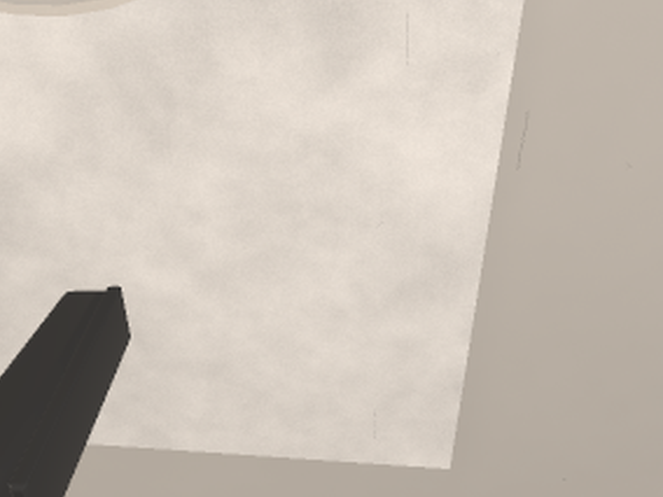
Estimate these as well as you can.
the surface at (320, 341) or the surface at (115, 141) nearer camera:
the surface at (115, 141)
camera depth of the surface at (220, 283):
317 mm
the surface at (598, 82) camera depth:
257 mm
